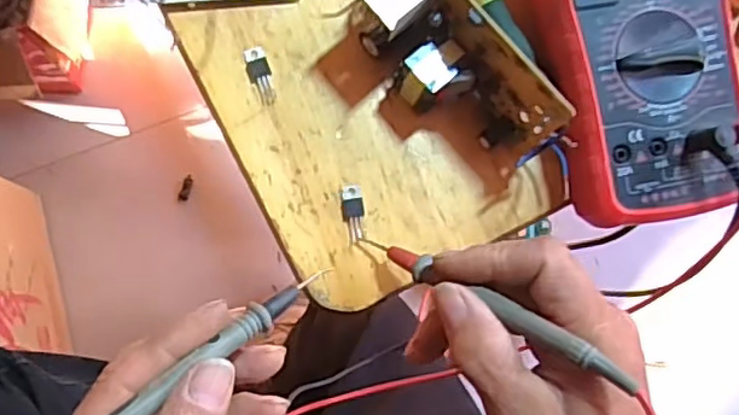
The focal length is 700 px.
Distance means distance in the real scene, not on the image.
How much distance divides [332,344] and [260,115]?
369mm

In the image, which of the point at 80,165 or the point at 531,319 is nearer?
the point at 531,319

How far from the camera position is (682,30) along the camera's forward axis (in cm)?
34.0

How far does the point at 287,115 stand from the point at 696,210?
0.205m

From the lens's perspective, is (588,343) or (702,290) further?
(702,290)

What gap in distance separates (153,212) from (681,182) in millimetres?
704

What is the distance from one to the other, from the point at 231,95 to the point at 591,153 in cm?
18.1

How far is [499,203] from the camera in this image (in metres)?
0.365

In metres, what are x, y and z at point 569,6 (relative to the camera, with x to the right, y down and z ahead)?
(0.094, -0.095, 0.334)

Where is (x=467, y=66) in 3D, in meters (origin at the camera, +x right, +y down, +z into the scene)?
(0.047, -0.068, 0.339)

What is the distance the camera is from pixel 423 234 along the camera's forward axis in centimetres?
35.7

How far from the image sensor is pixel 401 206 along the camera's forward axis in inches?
14.14

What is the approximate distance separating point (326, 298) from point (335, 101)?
101 mm

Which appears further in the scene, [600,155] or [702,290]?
[702,290]

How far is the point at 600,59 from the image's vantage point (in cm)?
33.4

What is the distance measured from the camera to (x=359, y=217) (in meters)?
0.355

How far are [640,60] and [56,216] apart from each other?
0.773 metres

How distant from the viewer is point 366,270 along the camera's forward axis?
0.352 meters

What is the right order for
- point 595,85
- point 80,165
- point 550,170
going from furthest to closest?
point 80,165
point 550,170
point 595,85

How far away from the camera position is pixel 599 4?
1.101 ft

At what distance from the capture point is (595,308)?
0.283 metres

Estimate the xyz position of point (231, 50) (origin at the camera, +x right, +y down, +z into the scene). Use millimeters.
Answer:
(-72, -82, 363)

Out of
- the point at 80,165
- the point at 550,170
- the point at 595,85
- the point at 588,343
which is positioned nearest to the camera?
the point at 588,343
